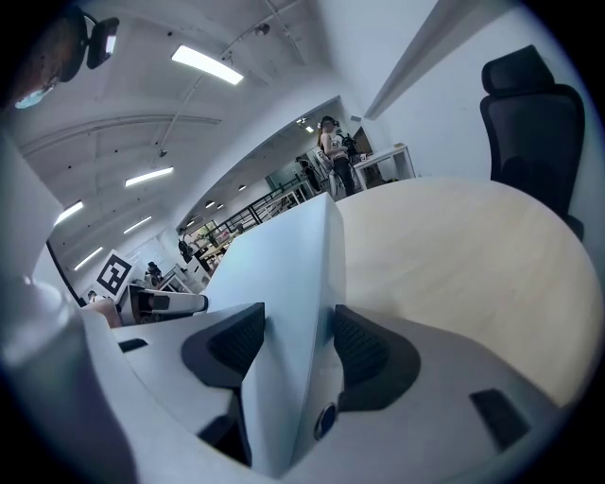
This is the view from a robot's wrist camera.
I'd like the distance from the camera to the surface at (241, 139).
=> Estimated at 3.07 meters.
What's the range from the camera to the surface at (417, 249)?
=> The camera is 0.24 meters from the surface at (417, 249).
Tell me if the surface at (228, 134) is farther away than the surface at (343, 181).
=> yep
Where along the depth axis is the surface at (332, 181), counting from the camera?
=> Around 2.06 meters.
